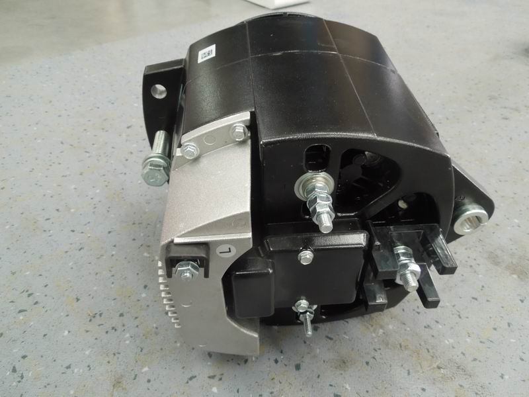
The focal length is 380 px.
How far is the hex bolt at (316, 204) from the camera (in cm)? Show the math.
Edges: (321, 171), (323, 233)
Physical size ≈ 3.8 cm
Size in pixels = sqrt((323 - 321)^2 + (233 - 171)^2) = 62 px
Distance = focal length * physical size / size in pixels = 380 * 3.8 / 62 = 23.3 cm
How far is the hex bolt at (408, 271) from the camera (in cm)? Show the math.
Edges: (406, 246), (409, 292)
Physical size ≈ 3.1 cm
Size in pixels = sqrt((409 - 406)^2 + (292 - 246)^2) = 46 px
Distance = focal length * physical size / size in pixels = 380 * 3.1 / 46 = 25.6 cm
